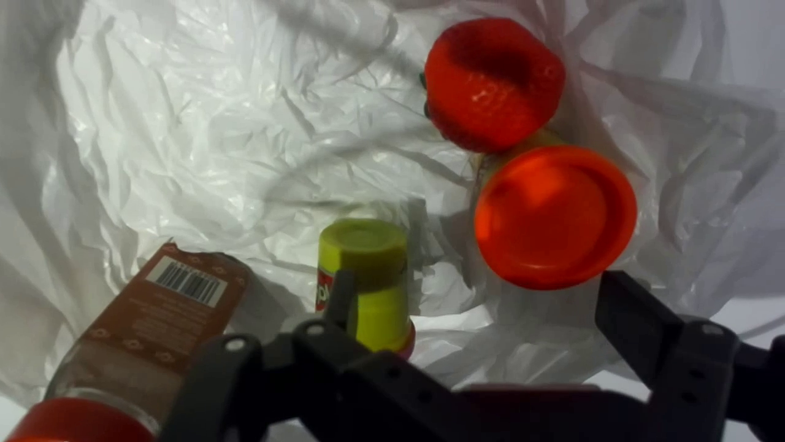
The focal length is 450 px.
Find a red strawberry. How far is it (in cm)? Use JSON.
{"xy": [494, 72], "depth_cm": 13.8}
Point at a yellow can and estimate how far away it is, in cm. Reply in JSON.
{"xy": [360, 243], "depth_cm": 18.2}
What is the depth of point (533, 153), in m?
0.138
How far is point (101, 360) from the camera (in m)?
0.153
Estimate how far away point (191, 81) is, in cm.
17.6
